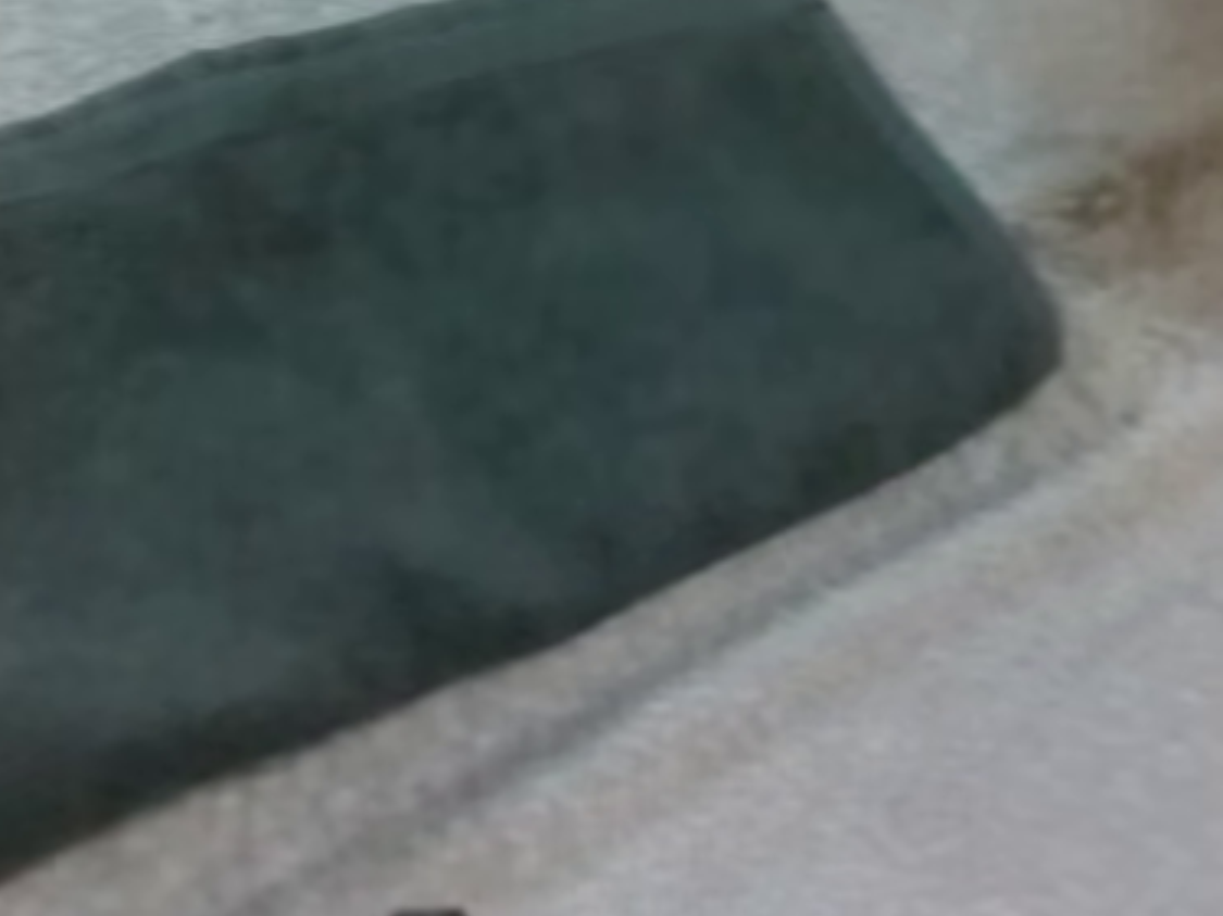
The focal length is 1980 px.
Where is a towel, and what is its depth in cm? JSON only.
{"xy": [233, 402], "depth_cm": 37.5}
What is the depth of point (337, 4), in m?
0.412
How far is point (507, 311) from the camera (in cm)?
39.9
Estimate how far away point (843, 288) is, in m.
0.437
